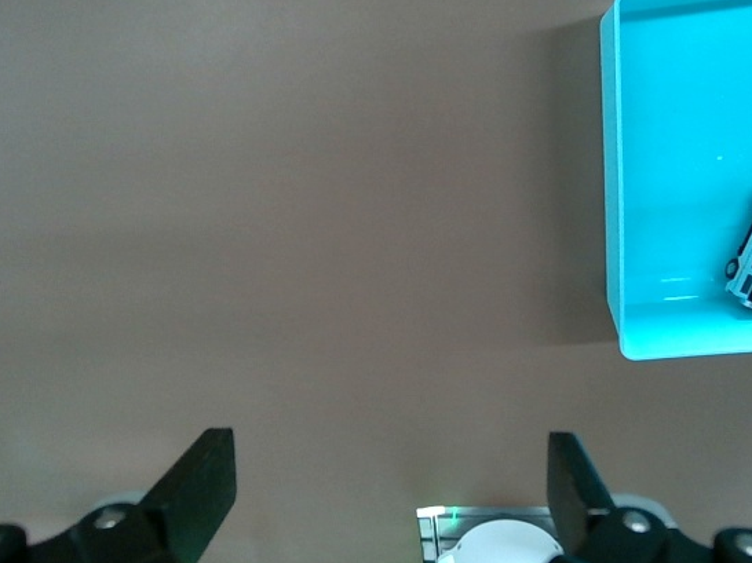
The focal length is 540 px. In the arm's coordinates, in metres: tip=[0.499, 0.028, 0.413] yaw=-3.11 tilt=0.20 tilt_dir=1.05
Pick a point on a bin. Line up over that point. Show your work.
Bin: at (614, 193)
Going straight down, the gripper lands at: (458, 196)
Offset right in the image ≈ 0.145 m
Offset up in the image ≈ 0.016 m
Image right, in the arm's axes = (cos(yaw), sin(yaw)) = (cos(-3.11), sin(-3.11)) = (-1.000, -0.032)
Image up, in the arm's axes = (-sin(yaw), cos(yaw)) = (0.032, -1.000)
Move = offset right × image right + offset up × image up = 0.145 × (-1.000, -0.032) + 0.016 × (0.032, -1.000) = (-0.144, -0.021) m
New position = tip + move = (0.499, 0.028) + (-0.144, -0.021) = (0.355, 0.007) m
Length of the move = √((-0.144)² + (-0.021)²) = 0.146 m
Lined up before moving (within 0.02 m)? 0.146 ≥ 0.02, so no
